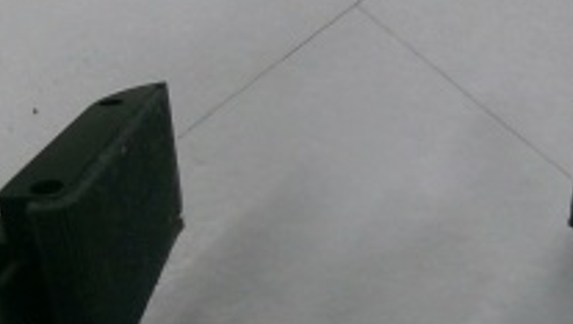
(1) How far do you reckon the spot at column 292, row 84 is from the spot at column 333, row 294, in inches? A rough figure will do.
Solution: 2
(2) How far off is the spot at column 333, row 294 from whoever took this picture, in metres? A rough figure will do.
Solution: 0.12
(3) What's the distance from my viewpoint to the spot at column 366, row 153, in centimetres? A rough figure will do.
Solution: 13
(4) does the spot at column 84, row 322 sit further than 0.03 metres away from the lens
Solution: Yes
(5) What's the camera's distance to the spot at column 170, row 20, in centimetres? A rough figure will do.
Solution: 15
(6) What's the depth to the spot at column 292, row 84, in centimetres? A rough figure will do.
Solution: 14
